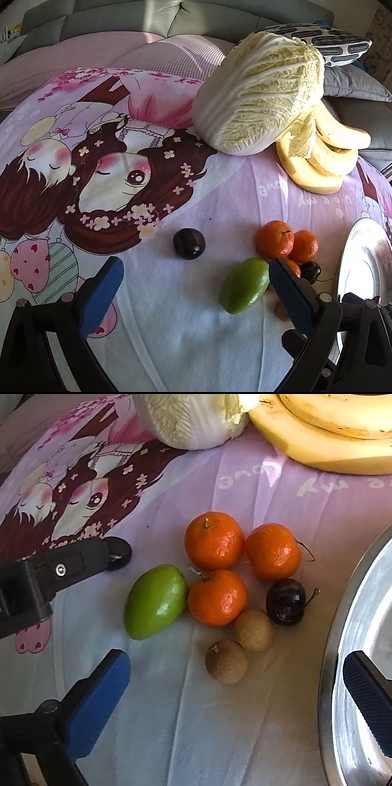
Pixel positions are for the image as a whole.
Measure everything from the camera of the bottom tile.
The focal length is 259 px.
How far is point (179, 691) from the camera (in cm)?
15.3
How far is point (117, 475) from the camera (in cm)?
25.3
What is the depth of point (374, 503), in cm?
17.8
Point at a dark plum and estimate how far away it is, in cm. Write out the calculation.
Location: (286, 601)
Opposite edges: (273, 622), (299, 582)
Apparent size = sqrt((299 - 273)**2 + (622 - 582)**2) = 48 px
True size ~ 2.8 cm
Depth = focal length * true size / apparent size = 259 * 2.8 / 48 = 15.1 cm
